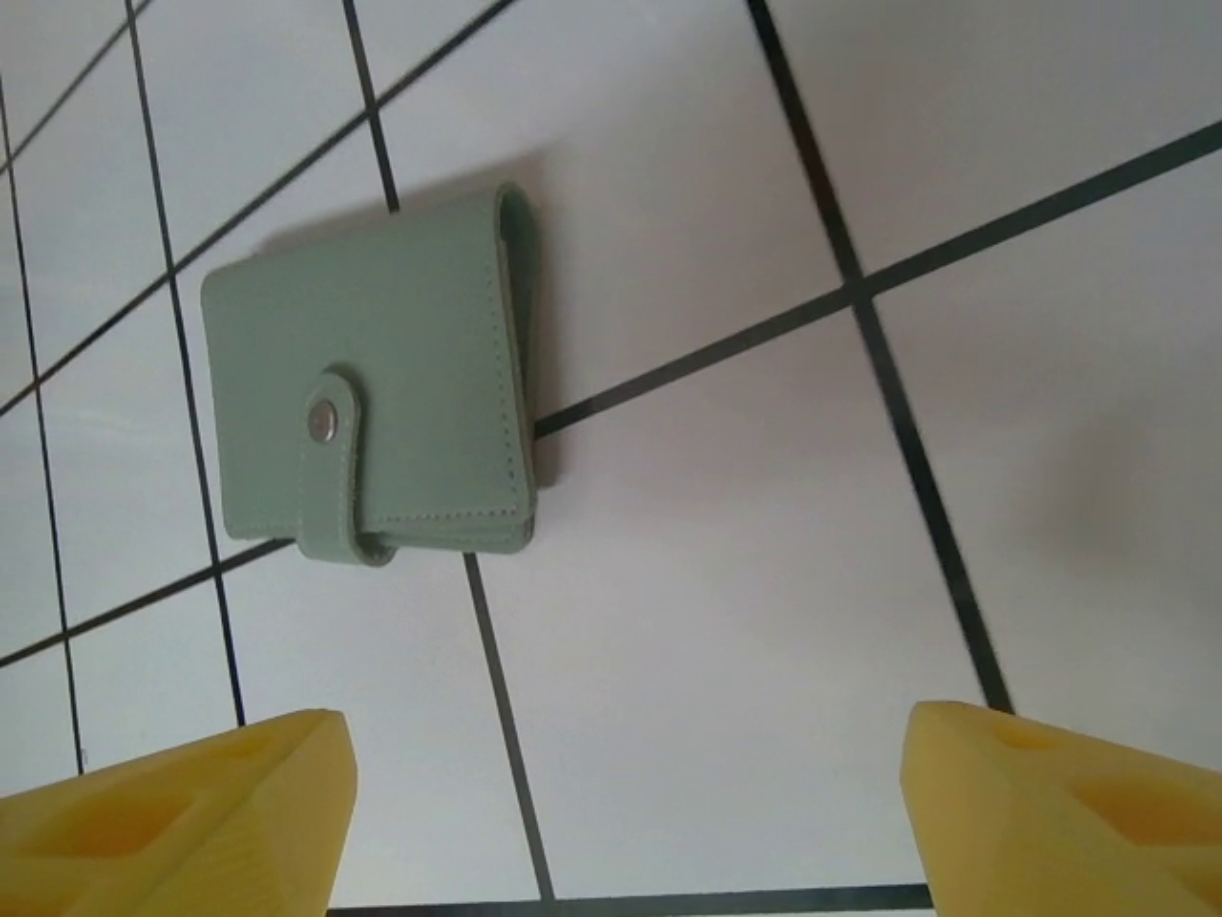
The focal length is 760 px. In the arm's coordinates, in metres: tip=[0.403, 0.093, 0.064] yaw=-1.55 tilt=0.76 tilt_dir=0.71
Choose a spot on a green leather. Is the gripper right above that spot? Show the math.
Green leather: at (396, 319)
Where the gripper would land: (777, 676)
Offset right in the image ≈ -0.080 m
Offset up in the image ≈ 0.077 m
Image right, in the arm's axes = (cos(yaw), sin(yaw)) = (cos(-1.55), sin(-1.55)) = (0.021, -1.000)
Image up, in the arm's axes = (-sin(yaw), cos(yaw)) = (1.000, 0.021)
Move = offset right × image right + offset up × image up = -0.080 × (0.021, -1.000) + 0.077 × (1.000, 0.021) = (0.075, 0.082) m
New position = tip + move = (0.403, 0.093) + (0.075, 0.082) = (0.478, 0.175) m
Length of the move = √(0.075² + 0.082²) = 0.111 m
Lined up (within 0.02 m)? 0.111 ≥ 0.02, so no
